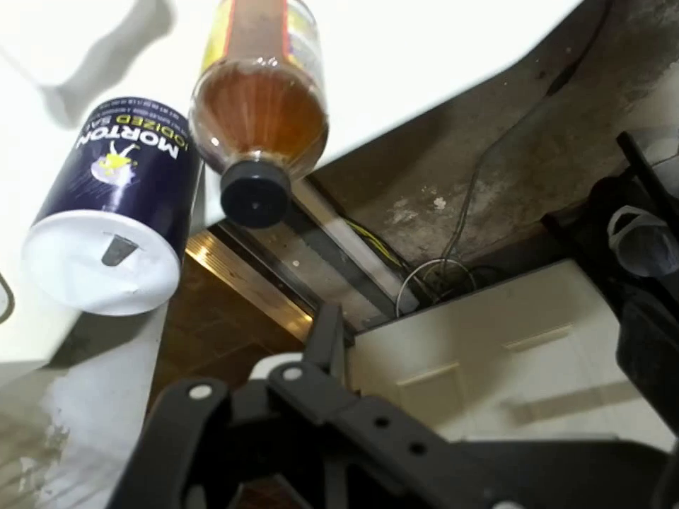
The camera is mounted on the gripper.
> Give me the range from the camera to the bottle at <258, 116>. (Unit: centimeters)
23.0 centimetres, roughly.
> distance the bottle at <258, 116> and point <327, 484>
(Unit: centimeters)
About 17.0 centimetres, straight-line.
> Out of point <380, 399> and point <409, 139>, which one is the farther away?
point <409, 139>
